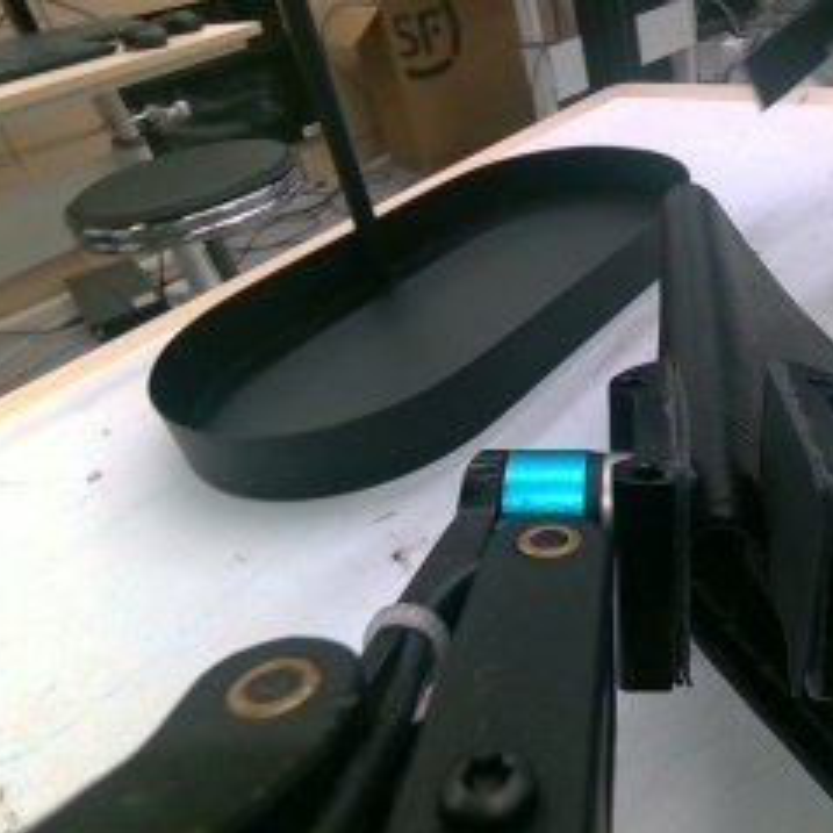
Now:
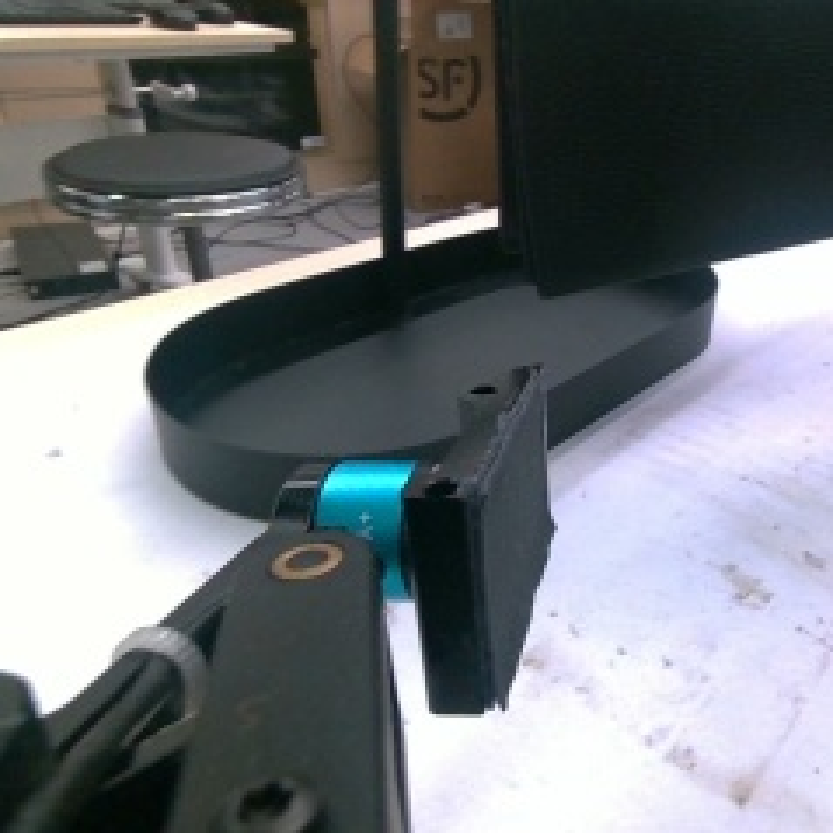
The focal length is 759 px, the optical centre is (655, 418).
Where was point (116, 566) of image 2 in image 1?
[161, 565]
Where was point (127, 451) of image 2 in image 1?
[155, 462]
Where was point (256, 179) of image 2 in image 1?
[257, 180]
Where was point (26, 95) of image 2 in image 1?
[38, 149]
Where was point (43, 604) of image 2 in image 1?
[104, 610]
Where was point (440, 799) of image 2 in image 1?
hidden
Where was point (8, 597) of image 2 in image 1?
[75, 609]
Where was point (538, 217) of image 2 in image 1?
moved
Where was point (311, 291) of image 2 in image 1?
[295, 276]
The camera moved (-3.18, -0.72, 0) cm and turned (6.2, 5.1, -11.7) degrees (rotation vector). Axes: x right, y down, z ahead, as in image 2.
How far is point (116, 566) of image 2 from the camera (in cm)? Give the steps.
Match in image 1: (161, 565)
Lens distortion: small
With the camera's turn undone = (161, 565) rotated by (-6.2, -5.1, 11.7) degrees = (16, 544)
Disparity in x = 16 − 116 = -100 px
Pixels from centre = 16 − 655 = -639 px
Depth = (focal length × move right − pixels from centre × move ahead) / disparity = (759 × (-3.18) − (-639) × 0) / (-100) = (-2413.62 − 0) / (-100) = -2413.62 / (-100) = 24.1 cm
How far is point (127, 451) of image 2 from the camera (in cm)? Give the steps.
Match in image 1: (155, 462)
Lens distortion: small
With the camera's turn undone = (155, 462) rotated by (-6.2, -5.1, 11.7) degrees = (42, 433)
Disparity in x = 42 − 127 = -85 px
Pixels from centre = 42 − 655 = -613 px
Depth = (focal length × move right − pixels from centre × move ahead) / disparity = (759 × (-3.18) − (-613) × 0) / (-85) = (-2413.62 − 0) / (-85) = -2413.62 / (-85) = 28.4 cm
